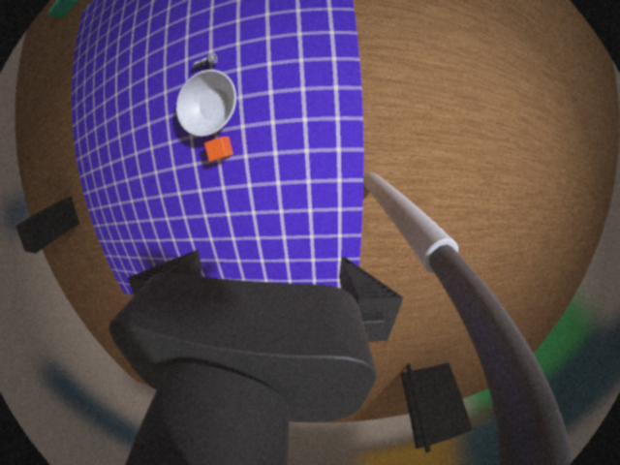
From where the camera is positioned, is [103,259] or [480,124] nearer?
[480,124]

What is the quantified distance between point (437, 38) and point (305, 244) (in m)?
1.29

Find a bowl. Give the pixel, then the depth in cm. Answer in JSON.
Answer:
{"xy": [206, 103], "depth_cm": 30.7}

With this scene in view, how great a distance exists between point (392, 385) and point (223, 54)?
10.081ft

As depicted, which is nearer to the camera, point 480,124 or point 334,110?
point 334,110

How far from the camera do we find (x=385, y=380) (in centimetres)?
199.8

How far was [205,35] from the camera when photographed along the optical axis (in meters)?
0.25

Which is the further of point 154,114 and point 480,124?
point 480,124

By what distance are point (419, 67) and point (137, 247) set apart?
4.568ft

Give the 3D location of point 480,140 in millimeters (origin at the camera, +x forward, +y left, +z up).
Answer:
(904, -994, 532)

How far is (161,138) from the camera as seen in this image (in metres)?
0.34

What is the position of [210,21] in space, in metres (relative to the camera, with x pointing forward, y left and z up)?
(0.234, 0.184, 0.391)

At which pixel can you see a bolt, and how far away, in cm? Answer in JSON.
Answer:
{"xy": [203, 62], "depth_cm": 26.3}

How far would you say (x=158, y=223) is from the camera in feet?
1.38

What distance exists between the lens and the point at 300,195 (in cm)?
38.3

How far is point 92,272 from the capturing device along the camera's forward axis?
1.56 metres

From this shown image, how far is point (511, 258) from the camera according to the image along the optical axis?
1232 mm

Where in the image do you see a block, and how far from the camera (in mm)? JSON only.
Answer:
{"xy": [218, 148], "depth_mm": 317}

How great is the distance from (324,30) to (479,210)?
1367mm

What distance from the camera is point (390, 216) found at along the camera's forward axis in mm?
643
